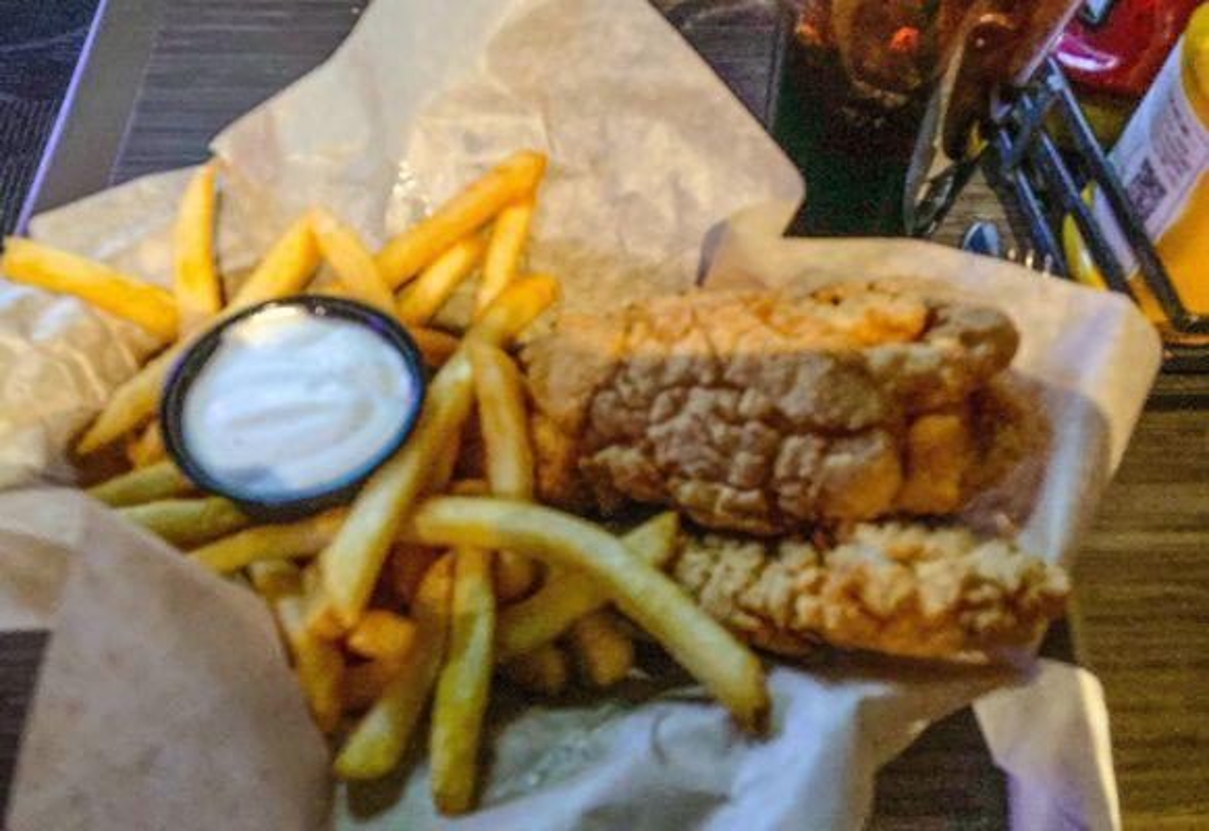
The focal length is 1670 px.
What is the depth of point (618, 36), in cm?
47.2
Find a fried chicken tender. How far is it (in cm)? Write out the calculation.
Position in the image: (771, 404)
Opposite edges: (534, 416), (991, 395)
Size in pixels = √((991 − 534)² + (416 − 395)²) = 457 px
Actual size ≈ 10.7 cm
Distance from the camera = focal length × actual size ÷ size in pixels = 1670 × 10.7 ÷ 457 = 39.1 cm
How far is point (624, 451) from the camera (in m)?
0.403
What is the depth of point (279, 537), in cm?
40.0
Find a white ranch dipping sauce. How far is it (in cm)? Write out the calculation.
Position in the image: (296, 401)
Opposite edges: (183, 435), (408, 370)
Size in pixels = √((408 − 183)² + (435 − 370)²) = 234 px
Actual size ≈ 5.8 cm
Distance from the camera = focal length × actual size ÷ size in pixels = 1670 × 5.8 ÷ 234 = 41.4 cm
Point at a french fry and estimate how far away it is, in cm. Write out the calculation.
Position in the image: (615, 580)
Opposite edges: (437, 497), (765, 688)
Size in pixels = √((765 − 437)² + (688 − 497)²) = 380 px
Actual size ≈ 8.6 cm
Distance from the camera = focal length × actual size ÷ size in pixels = 1670 × 8.6 ÷ 380 = 37.8 cm
